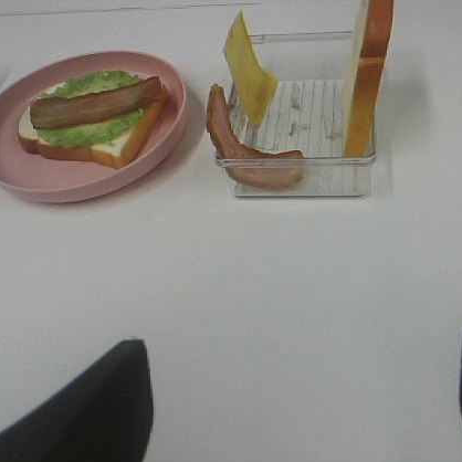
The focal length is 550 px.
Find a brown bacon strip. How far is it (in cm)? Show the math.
Pixel: (50, 112)
Edge pixels: (31, 117), (160, 92)
Size in pixels = √((160 − 31)² + (117 − 92)²) = 131 px
True size ≈ 12.0 cm
Depth = focal length × true size ÷ size in pixels = 550 × 12.0 ÷ 131 = 50.4 cm
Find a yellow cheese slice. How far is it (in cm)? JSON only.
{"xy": [256, 86], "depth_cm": 54.7}
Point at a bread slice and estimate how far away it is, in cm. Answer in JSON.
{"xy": [369, 37], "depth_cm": 41.7}
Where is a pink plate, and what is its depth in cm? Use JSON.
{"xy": [38, 178], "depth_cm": 50.7}
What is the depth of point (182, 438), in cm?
35.1
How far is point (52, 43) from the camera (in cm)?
65.8
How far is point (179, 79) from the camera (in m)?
0.55
